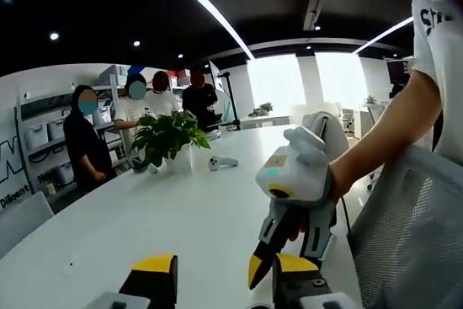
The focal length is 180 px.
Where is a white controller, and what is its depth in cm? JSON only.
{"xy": [215, 162], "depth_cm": 75.6}
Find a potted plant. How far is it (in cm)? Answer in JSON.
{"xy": [165, 138], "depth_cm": 72.6}
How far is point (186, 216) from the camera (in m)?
0.44
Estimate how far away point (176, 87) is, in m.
3.51
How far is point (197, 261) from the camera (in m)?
0.29
